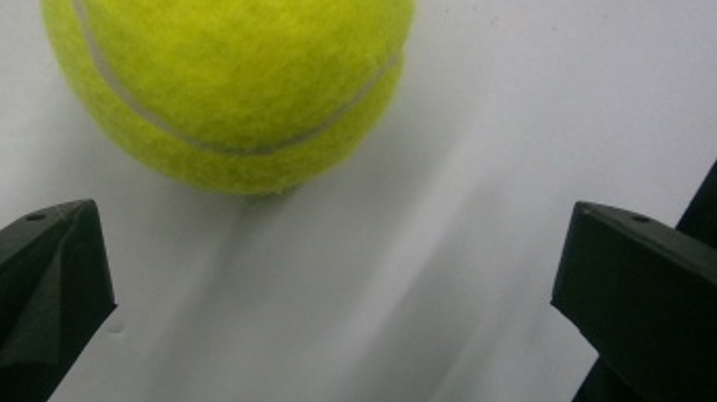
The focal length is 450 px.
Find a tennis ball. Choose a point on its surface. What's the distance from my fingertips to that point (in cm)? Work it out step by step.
Where the fingertips would meet: at (332, 224), depth ≈ 10.8 cm
Tennis ball: at (234, 84), depth ≈ 6.4 cm
Forward = object depth - fingertip depth = 6.4 - 10.8 = -4.4 cm
Right of the fingertips ≈ -1.6 cm
Down from the fingertips ≈ -1.8 cm
Total distance = sqrt(forward^2 + right^2 + down^2) = sqrt((-4.4)^2 + (-1.6)^2 + (-1.8)^2) = 5.0 cm
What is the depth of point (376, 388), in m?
0.120
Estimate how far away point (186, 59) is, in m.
0.062
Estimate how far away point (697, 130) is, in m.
0.121
